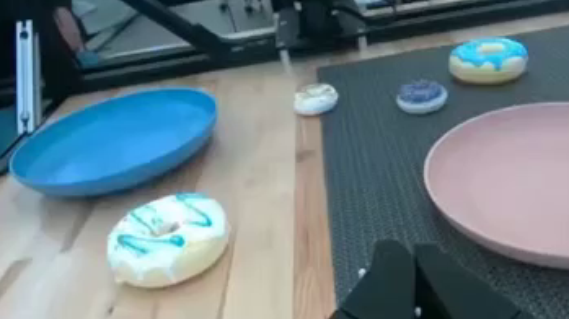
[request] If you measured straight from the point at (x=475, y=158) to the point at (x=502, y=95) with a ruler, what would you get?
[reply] 147 millimeters.
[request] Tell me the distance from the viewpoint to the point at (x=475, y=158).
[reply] 404 millimeters.
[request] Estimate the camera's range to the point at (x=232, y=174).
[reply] 485 millimeters.
